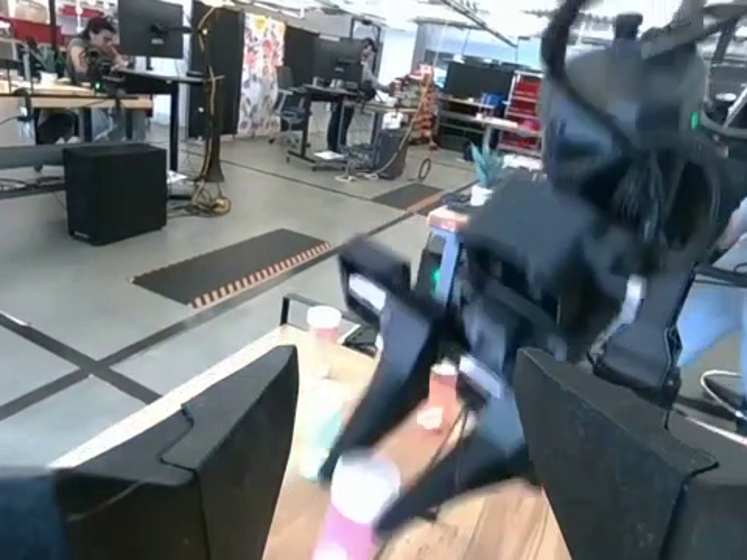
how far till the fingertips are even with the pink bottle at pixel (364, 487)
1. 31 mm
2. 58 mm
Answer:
2. 58 mm
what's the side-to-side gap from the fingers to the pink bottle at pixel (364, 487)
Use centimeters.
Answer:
Left 1.2 cm.
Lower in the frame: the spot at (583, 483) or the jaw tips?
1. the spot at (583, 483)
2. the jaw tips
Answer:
1. the spot at (583, 483)
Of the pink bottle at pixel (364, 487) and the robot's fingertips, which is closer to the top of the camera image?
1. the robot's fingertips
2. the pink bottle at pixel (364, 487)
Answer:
1. the robot's fingertips
